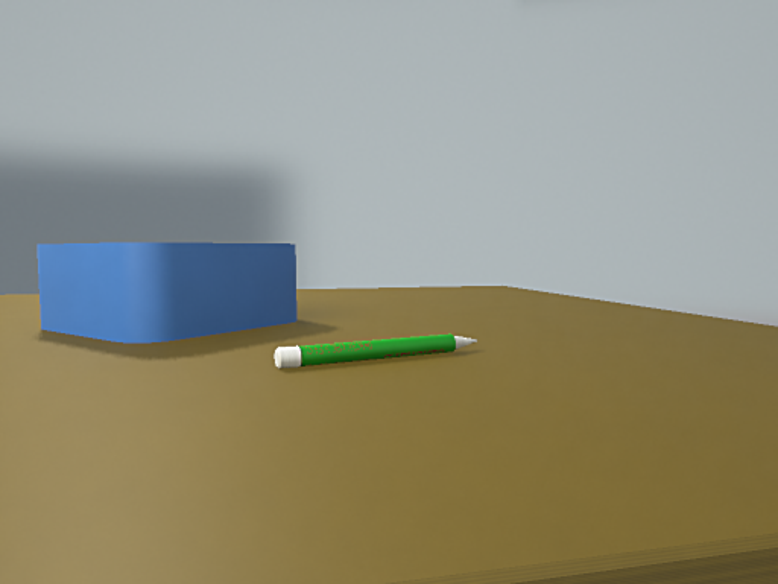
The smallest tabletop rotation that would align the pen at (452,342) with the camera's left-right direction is 26°.
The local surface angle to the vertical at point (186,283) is 0°.
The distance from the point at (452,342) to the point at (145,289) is 21 cm.
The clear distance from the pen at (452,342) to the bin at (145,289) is 13 cm.
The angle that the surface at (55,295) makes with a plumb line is 0°.
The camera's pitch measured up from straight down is 86°.
